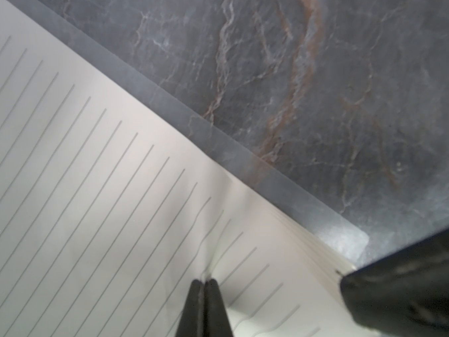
**Estimate how much forward motion is left before the fingertips come level with the cream lined top page at 61,213. I need it in mm.**
15 millimetres

**In the picture from the camera on the wrist, what's the up/down difference between the cream lined top page at 61,213 and the gripper's direction line?
A) up by 25 millimetres
B) down by 25 millimetres**
A

**To center the gripper on the cream lined top page at 61,213, go left or right?
A) left
B) right**
A

